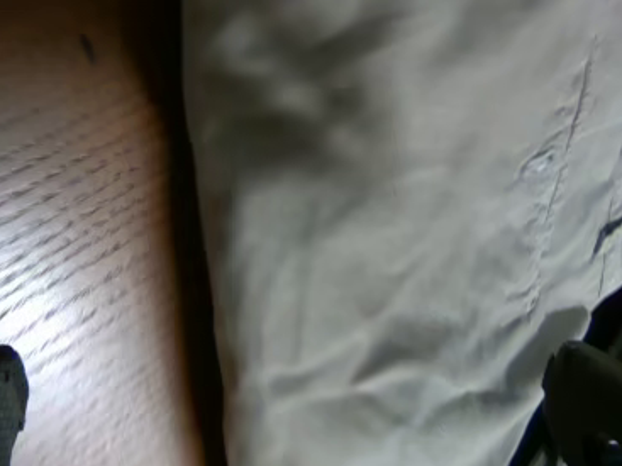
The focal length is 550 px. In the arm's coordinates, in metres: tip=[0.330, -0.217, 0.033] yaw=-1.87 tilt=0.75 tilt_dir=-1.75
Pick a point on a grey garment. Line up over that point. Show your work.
Grey garment: pixel (446, 21)
Going straight down, the gripper lands at: (151, 273)
Offset right in the picture ≈ 0.076 m
Offset up in the picture ≈ 0.053 m
Picture right, in the arm's axes = (cos(yaw), sin(yaw)) = (cos(-1.87), sin(-1.87)) = (-0.295, -0.956)
Picture up, in the arm's axes = (-sin(yaw), cos(yaw)) = (0.956, -0.295)
Move = offset right * picture right + offset up * picture up = 0.076 * (-0.295, -0.956) + 0.053 * (0.956, -0.295) = (0.028, -0.088) m
New position = tip + move = (0.330, -0.217) + (0.028, -0.088) = (0.358, -0.305) m
Distance to move = sqrt(0.028^2 + (-0.088)^2) = 0.092 m
Lined up before moving (within 0.02 m)? 0.092 >= 0.02, so no
